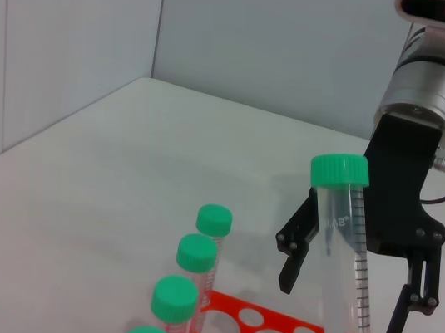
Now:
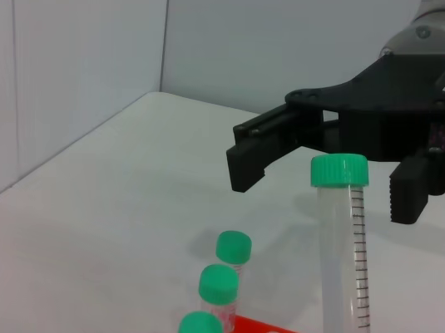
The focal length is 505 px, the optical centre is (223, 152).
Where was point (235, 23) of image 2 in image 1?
[231, 13]
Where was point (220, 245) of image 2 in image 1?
[199, 217]
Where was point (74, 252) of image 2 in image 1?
[55, 224]
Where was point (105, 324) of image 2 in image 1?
[81, 295]
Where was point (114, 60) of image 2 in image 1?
[107, 40]
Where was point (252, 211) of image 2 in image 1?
[236, 197]
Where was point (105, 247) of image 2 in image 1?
[86, 222]
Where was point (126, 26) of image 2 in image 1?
[121, 8]
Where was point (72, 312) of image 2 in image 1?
[49, 282]
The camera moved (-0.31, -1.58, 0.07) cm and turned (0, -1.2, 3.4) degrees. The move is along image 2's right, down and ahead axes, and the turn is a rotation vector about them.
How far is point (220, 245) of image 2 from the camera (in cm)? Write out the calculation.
Same point in image 1: (199, 217)
Lens distortion: small
Without the rotation = (199, 217) rotated by (0, 1.2, -3.4) degrees = (213, 218)
Disparity in y = 218 - 245 = -27 px
Pixels from centre = 218 - 152 = 66 px
Depth = (focal length * move down - pixels from centre * move ahead) / disparity = (505 * (-1.58) - 66 * 0.07) / (-27) = (-797.9 - 4.62) / (-27) = -802.52 / (-27) = 29.7 cm
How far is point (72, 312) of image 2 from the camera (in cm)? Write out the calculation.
Same point in image 1: (49, 282)
Lens distortion: small
Without the rotation = (49, 282) rotated by (0, 1.2, -3.4) degrees = (69, 291)
Disparity in y = 291 - 312 = -21 px
Pixels from centre = 291 - 152 = 139 px
Depth = (focal length * move down - pixels from centre * move ahead) / disparity = (505 * (-1.58) - 139 * 0.07) / (-21) = (-797.9 - 9.73) / (-21) = -807.63 / (-21) = 38.5 cm
